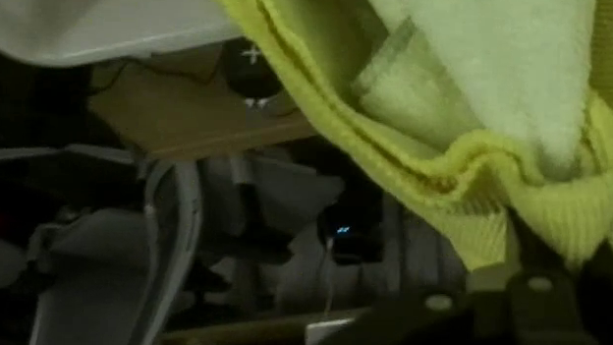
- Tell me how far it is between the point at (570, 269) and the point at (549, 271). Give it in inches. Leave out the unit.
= 0.6
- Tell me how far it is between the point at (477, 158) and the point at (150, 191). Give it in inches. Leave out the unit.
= 86.9
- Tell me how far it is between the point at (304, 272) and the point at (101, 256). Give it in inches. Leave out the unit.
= 35.8
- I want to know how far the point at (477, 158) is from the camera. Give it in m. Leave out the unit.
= 0.136
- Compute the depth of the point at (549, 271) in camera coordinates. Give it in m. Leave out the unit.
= 0.128
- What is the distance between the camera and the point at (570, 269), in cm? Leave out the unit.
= 14.2
